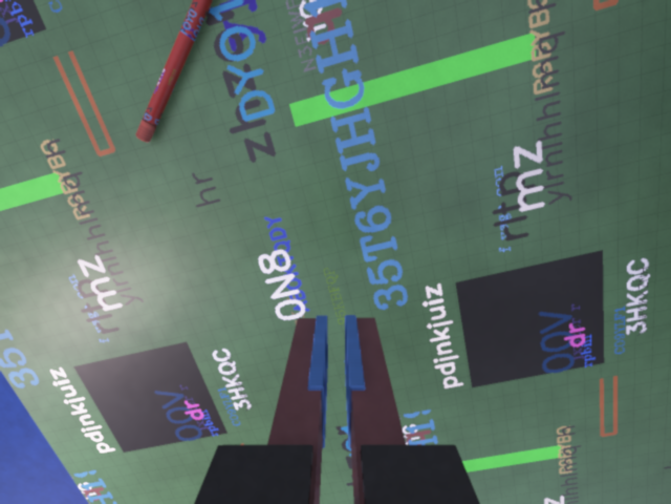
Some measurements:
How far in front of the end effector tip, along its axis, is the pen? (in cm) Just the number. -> 8.5
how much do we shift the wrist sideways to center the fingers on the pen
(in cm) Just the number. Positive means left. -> +9.7
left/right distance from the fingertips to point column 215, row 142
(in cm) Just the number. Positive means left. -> +7.9
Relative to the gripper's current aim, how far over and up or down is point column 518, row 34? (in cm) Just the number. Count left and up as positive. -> -10.6, +14.7
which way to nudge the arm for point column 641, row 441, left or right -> right
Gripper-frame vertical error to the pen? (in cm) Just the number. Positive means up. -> +12.9
